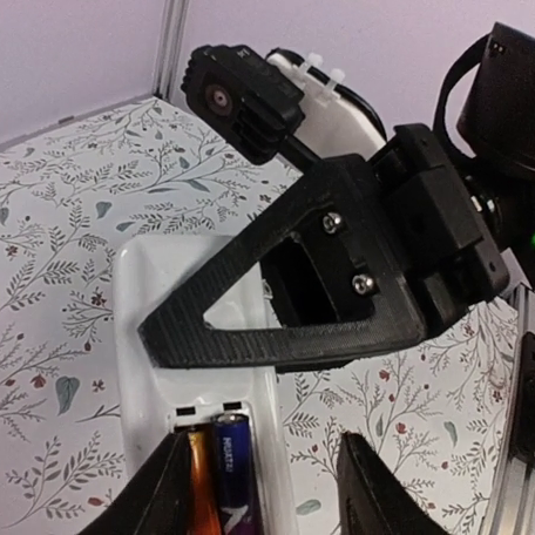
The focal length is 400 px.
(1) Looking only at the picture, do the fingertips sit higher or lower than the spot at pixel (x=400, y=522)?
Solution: higher
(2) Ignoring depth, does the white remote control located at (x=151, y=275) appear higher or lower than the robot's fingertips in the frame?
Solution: higher
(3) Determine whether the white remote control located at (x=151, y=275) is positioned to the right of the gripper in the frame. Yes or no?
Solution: no
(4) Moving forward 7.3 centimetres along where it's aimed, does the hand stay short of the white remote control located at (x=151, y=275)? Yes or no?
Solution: no
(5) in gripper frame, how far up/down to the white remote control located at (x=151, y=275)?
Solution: up by 3.1 centimetres
